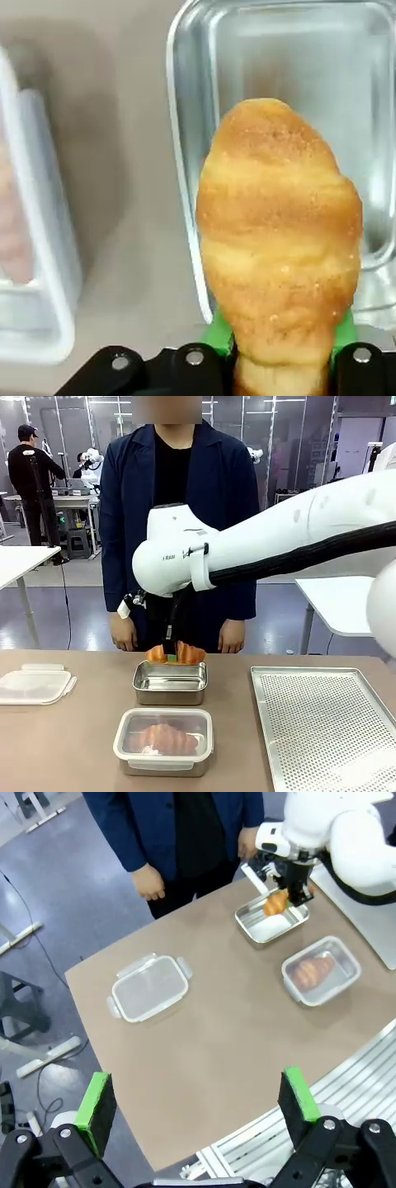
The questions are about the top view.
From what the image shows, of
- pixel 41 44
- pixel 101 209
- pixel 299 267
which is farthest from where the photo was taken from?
pixel 101 209

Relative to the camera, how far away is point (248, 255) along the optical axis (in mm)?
107

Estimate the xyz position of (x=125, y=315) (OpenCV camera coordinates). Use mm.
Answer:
(-52, 82, 322)

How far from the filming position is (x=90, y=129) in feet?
0.876

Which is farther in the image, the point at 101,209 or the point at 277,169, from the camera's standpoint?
the point at 101,209

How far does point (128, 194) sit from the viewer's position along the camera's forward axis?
0.281 m

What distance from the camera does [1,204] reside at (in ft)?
0.800

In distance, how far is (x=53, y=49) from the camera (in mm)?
250

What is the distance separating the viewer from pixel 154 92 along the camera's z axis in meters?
0.254

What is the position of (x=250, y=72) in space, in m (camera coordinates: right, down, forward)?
(0.027, -0.066, 0.240)

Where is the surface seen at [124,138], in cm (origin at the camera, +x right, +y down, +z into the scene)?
(-4.3, -3.3, 26.7)

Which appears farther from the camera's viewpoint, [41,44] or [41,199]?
[41,44]

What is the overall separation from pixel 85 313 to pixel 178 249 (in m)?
0.092

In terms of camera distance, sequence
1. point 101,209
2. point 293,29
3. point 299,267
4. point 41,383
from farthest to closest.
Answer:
point 41,383, point 101,209, point 293,29, point 299,267

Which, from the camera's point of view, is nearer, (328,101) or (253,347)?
(253,347)

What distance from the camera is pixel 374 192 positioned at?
0.261 metres

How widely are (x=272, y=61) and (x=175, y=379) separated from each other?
185 mm

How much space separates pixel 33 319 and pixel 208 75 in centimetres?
18.8

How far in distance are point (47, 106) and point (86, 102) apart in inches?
1.01

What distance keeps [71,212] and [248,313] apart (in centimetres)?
20.9

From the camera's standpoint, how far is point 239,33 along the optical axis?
0.759ft

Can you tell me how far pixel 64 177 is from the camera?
0.926ft

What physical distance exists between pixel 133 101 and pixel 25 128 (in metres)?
0.071
